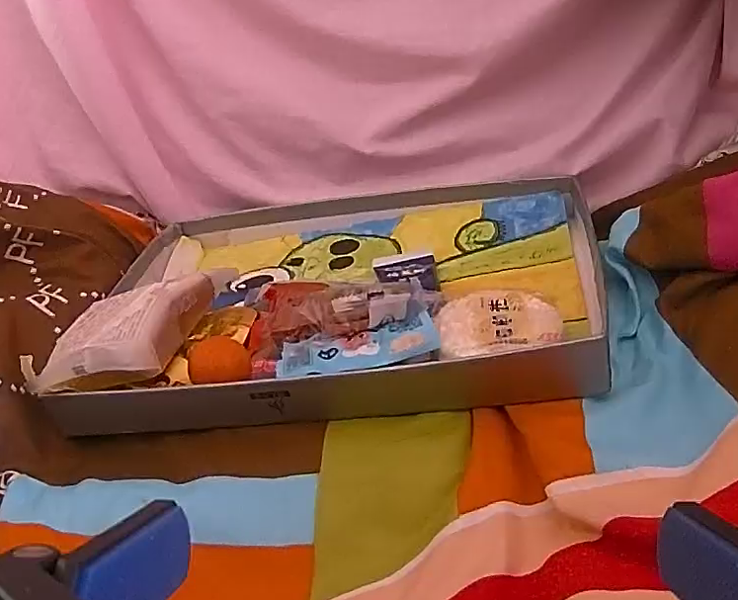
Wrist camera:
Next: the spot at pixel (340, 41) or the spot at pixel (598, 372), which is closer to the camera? spot at pixel (598, 372)
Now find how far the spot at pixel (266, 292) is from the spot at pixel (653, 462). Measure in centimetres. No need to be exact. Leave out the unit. 30
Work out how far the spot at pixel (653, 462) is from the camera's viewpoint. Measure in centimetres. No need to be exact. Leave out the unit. 32
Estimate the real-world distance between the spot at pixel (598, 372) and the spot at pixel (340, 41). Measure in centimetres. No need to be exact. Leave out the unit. 40
